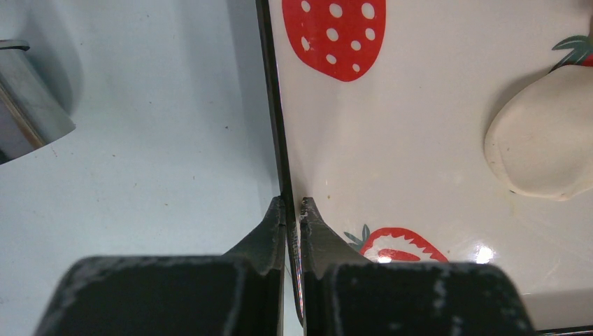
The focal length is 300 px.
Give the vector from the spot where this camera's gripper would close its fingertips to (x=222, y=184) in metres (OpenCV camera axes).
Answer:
(-0.038, -0.011, 0.008)

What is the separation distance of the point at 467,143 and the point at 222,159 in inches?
4.88

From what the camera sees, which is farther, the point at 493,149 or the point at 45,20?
the point at 493,149

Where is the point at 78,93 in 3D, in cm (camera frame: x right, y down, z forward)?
(-10.1, -3.4, 13.7)

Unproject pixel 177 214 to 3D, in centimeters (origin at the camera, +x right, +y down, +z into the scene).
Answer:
(-6.6, 2.5, 16.3)

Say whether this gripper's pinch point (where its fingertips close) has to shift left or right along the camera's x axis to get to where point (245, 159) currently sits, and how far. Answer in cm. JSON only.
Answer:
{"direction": "left", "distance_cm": 2.5}

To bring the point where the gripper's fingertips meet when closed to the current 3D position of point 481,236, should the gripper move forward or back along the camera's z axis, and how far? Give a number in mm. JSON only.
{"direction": "forward", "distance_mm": 24}

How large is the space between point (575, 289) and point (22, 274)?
341 mm

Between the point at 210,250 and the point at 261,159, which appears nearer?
the point at 261,159

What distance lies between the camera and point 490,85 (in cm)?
14.0

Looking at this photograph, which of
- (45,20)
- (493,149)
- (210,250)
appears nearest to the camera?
(45,20)

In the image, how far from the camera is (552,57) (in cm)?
13.6

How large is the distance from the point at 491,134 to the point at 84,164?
8.03 inches

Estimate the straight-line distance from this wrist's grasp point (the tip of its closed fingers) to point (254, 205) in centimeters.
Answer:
2.6

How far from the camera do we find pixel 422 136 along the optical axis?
0.15m

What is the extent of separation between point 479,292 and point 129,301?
3.8 centimetres

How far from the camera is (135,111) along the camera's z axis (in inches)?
5.56

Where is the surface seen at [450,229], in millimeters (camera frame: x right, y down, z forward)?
(87, 35, 171)

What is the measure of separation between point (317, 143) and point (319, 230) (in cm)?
5.7

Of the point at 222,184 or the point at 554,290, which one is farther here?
the point at 554,290

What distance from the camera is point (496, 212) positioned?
0.551 feet

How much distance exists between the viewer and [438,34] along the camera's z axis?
0.13 metres

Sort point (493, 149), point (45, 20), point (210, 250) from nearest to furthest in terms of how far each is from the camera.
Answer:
point (45, 20), point (493, 149), point (210, 250)

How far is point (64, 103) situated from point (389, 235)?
6.97 inches

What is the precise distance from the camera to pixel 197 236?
169mm

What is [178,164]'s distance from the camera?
0.500 ft

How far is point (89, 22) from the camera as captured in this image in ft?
0.41
